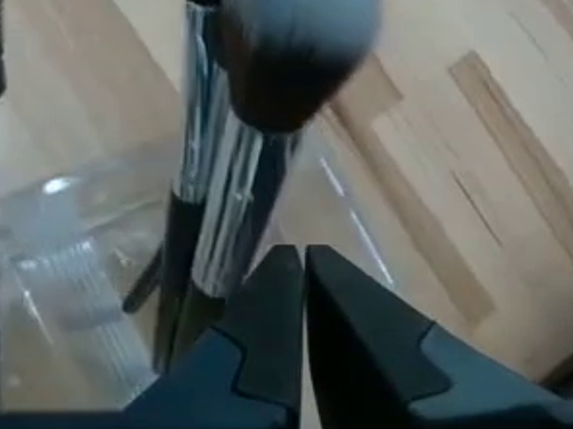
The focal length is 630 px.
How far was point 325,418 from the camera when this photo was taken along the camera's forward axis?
0.093 meters

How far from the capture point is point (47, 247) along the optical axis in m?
0.184

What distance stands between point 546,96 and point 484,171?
0.034 metres

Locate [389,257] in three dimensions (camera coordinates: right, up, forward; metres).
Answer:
(0.031, -0.013, 0.199)

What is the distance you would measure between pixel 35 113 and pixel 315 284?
12.9 cm

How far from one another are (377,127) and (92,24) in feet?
0.308

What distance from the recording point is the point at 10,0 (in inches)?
7.24

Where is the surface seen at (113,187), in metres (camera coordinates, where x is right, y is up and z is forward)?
(-0.052, 0.008, 0.187)

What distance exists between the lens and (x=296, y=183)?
0.641 ft

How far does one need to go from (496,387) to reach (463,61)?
0.160 m

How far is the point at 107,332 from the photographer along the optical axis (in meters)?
0.185

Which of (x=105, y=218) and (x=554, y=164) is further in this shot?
(x=554, y=164)

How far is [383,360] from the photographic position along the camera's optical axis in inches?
2.73

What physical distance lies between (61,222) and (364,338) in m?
0.134

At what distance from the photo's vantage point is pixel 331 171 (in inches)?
7.76

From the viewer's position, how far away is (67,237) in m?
0.185

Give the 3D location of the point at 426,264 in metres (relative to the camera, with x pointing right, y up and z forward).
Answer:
(0.043, -0.015, 0.200)

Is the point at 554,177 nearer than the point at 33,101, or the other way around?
the point at 33,101

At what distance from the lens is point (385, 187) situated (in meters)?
0.200

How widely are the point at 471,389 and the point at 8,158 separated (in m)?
0.159
